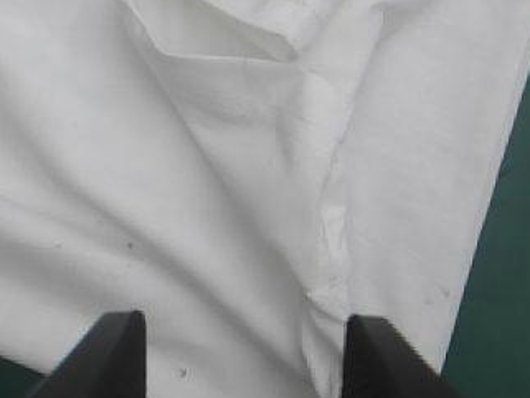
Counting only the direction the gripper points, the white cloth at pixel x=245, y=146 is ahead of the jaw tips by 17 centimetres.
